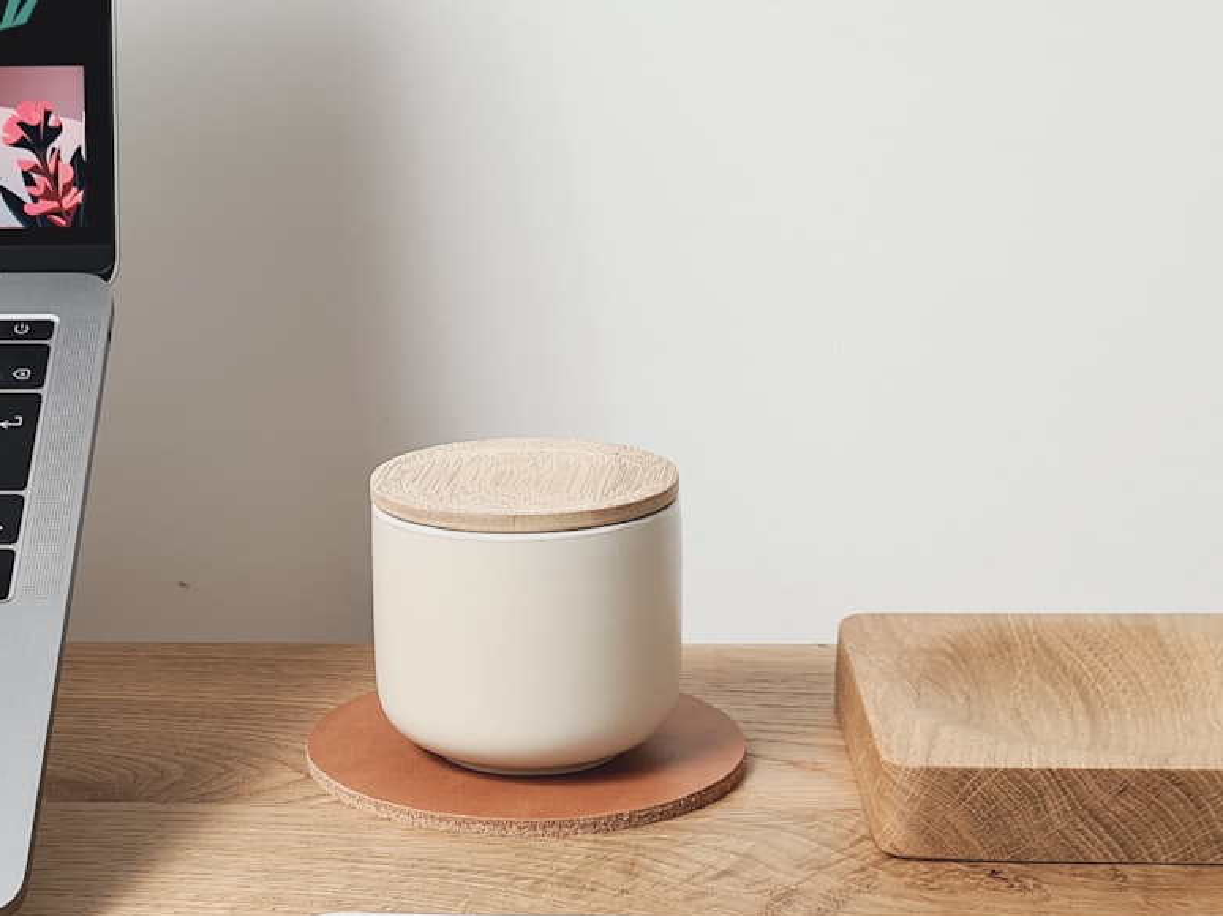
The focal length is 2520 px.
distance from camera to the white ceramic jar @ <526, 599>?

0.623 meters

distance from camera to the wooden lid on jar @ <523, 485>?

0.640 meters

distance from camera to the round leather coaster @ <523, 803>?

0.642 meters

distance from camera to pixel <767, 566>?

0.805 meters

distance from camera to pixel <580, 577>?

0.624 meters

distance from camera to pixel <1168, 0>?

0.737 meters

